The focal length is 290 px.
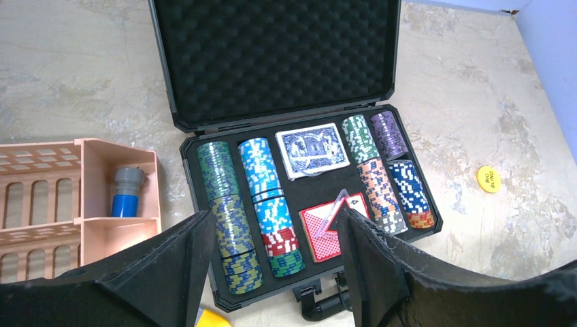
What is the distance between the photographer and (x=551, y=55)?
2.284ft

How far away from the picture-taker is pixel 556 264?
20.85 inches

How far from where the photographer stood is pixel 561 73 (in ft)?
2.220

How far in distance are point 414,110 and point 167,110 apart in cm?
42.9

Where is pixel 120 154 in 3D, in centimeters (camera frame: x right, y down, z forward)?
(-19.9, -1.4, 33.6)

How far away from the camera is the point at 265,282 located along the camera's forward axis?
1.092ft

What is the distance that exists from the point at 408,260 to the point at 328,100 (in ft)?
1.242

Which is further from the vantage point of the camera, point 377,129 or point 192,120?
point 377,129

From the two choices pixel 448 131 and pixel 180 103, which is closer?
pixel 180 103

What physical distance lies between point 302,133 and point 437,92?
34.5cm

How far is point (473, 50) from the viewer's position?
649 mm

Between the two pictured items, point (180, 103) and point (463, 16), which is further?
point (463, 16)

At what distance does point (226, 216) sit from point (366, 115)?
0.258 m

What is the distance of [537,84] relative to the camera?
0.678 metres

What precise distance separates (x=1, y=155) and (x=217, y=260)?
9.40 inches

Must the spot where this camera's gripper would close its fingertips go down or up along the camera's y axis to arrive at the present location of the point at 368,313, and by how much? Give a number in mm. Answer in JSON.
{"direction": "down", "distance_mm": 29}

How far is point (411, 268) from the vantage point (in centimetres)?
7.3

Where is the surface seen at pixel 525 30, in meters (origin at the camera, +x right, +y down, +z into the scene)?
(0.602, -0.350, 0.748)

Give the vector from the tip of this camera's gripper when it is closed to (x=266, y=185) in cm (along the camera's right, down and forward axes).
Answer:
(-2.4, -0.2, 20.3)

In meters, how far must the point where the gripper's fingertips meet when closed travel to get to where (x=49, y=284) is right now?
0.103

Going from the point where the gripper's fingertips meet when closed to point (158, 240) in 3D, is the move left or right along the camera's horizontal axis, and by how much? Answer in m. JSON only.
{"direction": "left", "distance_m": 0.038}

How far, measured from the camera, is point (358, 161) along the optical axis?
409 millimetres

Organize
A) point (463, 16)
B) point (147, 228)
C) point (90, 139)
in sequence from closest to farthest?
point (90, 139)
point (147, 228)
point (463, 16)

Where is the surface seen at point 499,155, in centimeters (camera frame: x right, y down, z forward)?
(41.0, -2.2, 57.4)

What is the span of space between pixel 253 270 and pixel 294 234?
0.218 feet

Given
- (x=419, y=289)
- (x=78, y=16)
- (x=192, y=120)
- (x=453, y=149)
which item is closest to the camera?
(x=419, y=289)

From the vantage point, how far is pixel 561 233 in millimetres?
556
